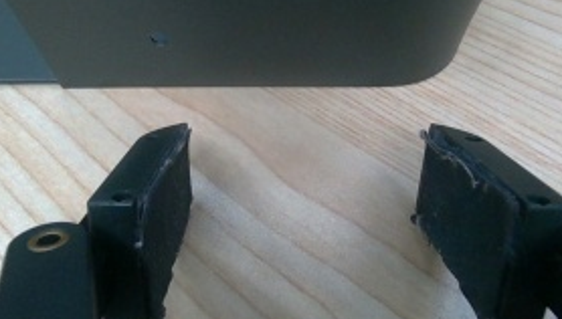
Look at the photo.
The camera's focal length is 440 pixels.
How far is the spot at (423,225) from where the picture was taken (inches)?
It's roughly 4.1 inches from the lens.
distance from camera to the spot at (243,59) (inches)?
Maybe 4.5 inches.
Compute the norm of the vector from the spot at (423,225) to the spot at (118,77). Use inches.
roughly 3.5 inches
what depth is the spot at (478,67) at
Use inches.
Approximately 5.2 inches.
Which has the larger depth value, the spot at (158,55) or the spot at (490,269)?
Farther: the spot at (158,55)
